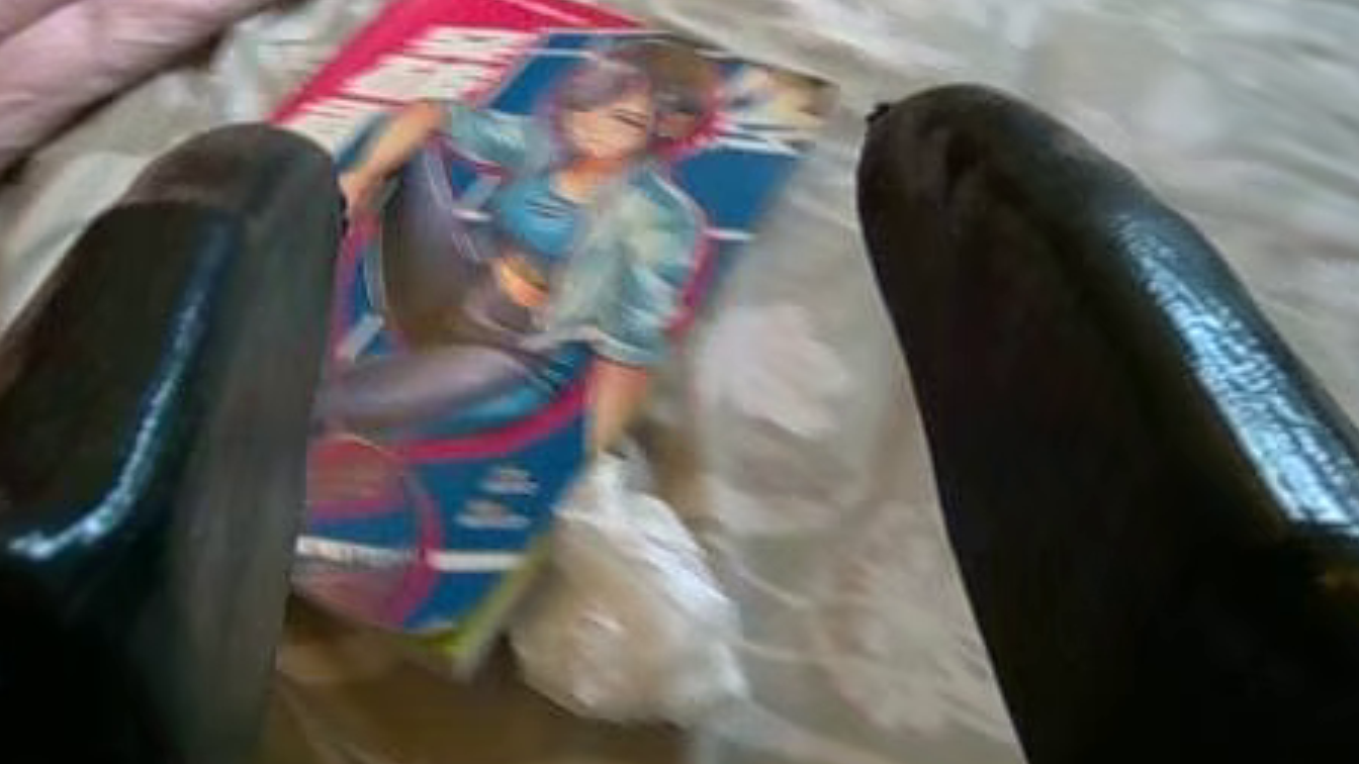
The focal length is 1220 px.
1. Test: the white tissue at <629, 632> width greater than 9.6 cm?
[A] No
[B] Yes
A
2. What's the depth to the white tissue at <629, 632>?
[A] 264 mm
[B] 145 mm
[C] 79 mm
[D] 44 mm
A
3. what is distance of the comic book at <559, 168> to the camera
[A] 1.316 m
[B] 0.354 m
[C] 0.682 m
B
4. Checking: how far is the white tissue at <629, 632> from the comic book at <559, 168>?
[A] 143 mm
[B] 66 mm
A
